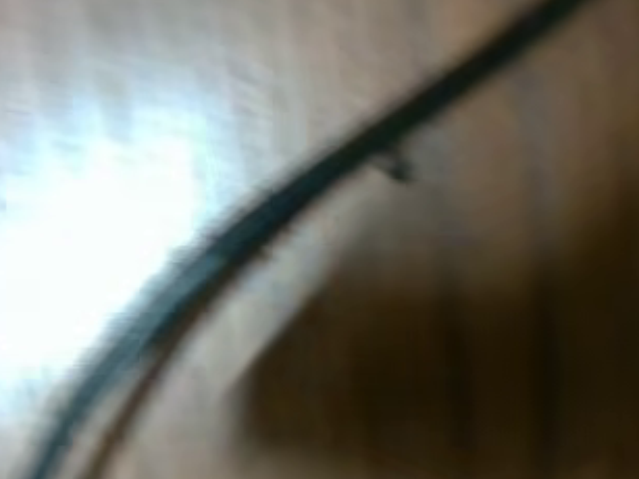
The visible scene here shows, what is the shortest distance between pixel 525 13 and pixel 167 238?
6.3 centimetres

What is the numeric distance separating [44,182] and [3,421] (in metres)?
0.04

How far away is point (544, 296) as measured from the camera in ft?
0.34

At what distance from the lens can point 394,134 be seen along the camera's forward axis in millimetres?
101

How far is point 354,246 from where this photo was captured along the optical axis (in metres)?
0.10

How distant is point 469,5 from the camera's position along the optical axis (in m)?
0.10

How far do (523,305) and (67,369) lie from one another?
77 mm

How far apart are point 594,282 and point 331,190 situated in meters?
0.04

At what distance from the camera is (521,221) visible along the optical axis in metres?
0.10

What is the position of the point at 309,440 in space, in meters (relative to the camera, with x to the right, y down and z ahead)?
(-0.002, 0.034, 0.113)

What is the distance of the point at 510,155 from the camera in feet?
0.33

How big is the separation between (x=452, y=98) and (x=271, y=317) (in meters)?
0.04

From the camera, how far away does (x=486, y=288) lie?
10.4cm

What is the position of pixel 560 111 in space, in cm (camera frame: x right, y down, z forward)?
(3.5, -1.8, 9.8)

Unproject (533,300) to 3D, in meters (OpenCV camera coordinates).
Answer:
(0.033, 0.010, 0.104)

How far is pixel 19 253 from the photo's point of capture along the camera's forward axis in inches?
4.41

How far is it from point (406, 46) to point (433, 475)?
0.228ft

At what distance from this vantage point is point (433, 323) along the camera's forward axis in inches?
4.19
